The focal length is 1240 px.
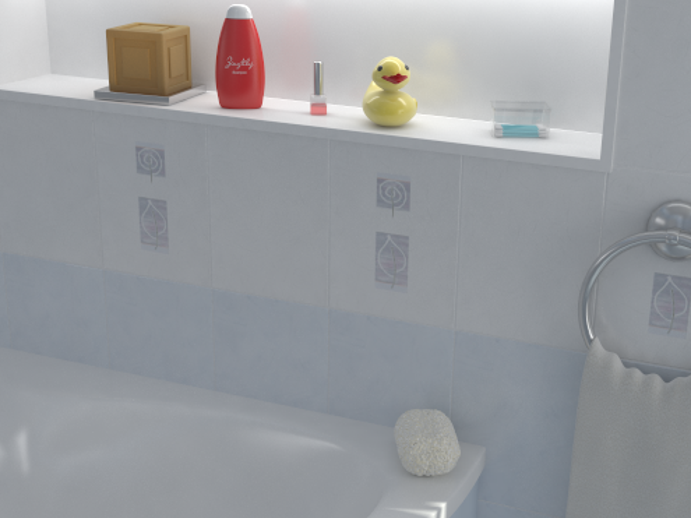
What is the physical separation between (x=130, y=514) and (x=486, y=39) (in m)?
1.13

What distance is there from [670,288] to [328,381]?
693mm

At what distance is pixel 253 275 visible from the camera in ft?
7.82

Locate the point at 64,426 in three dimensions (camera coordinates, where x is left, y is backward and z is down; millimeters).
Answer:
(551, -2444, 330)

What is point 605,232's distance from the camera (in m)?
2.06

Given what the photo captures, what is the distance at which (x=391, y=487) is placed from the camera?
2.12 metres

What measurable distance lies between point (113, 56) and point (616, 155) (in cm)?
99

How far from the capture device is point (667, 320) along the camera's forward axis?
2049mm

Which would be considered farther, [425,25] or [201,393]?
[201,393]

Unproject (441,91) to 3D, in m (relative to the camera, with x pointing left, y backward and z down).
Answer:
(-0.18, -2.32, -0.31)

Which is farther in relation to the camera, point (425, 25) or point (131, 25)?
point (131, 25)

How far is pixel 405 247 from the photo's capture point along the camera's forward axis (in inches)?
87.6

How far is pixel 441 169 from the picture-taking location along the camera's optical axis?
7.07 ft

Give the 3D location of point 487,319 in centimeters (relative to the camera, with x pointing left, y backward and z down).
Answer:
(-25, -219, 11)

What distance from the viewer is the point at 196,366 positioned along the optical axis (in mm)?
2502

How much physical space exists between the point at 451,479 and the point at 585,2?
33.9 inches

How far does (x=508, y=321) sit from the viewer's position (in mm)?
2175

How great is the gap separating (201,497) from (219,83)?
0.79 metres

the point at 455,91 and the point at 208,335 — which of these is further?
the point at 208,335

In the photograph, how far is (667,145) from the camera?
197 cm

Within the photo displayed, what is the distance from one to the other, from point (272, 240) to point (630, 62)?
2.46ft
